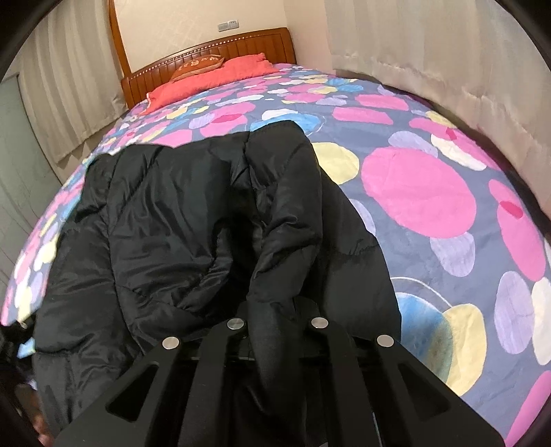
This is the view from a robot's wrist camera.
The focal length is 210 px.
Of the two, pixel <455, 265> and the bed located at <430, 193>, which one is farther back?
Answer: The farther one is the bed located at <430, 193>.
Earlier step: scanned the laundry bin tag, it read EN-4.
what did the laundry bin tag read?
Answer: EN-4
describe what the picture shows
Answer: A black fabric item with metal snap buttons is held up in front of a bed covered in a colorful spotted sheet, with curtains and a wooden headboard behind.
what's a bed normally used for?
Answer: It's used for sleeping or resting on.
